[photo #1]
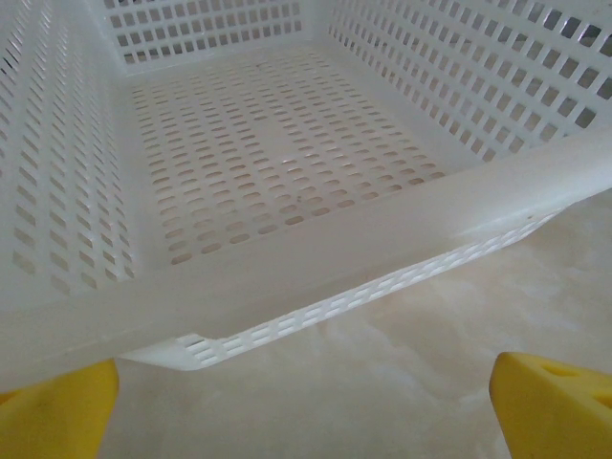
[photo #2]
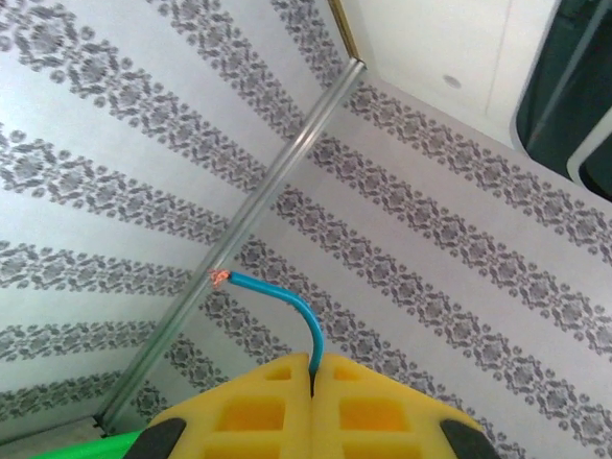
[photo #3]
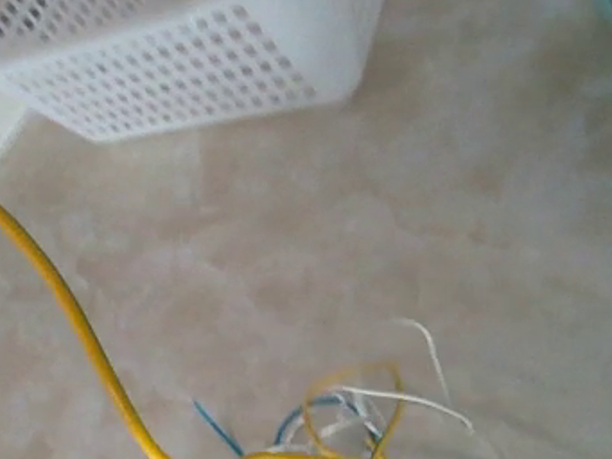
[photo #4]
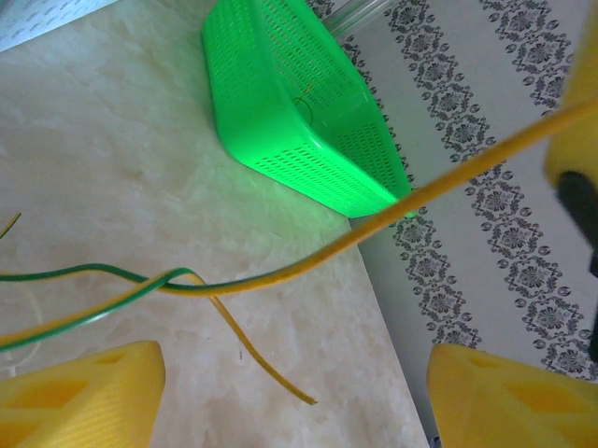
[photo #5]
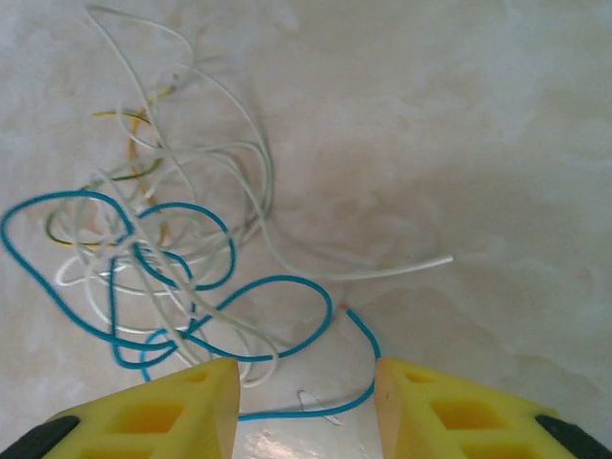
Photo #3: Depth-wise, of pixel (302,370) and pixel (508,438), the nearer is pixel (508,438).
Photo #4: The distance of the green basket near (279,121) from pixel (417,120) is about 39.4 centimeters.
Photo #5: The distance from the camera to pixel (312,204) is 13.7 centimeters.
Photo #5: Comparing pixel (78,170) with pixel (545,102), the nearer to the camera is pixel (545,102).
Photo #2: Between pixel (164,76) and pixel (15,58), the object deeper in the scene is pixel (164,76).
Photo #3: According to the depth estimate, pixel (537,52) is 35.3 centimeters from the camera.
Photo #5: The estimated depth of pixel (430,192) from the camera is 11.8 centimeters.
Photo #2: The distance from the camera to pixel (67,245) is 57.7 centimeters.
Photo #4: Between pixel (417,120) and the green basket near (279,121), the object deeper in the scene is pixel (417,120).
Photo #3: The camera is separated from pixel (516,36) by 36.5 centimeters.
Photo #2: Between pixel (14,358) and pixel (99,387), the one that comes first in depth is pixel (14,358).
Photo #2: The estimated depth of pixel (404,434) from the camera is 6.0 centimeters.
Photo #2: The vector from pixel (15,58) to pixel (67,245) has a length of 26.8 centimeters.
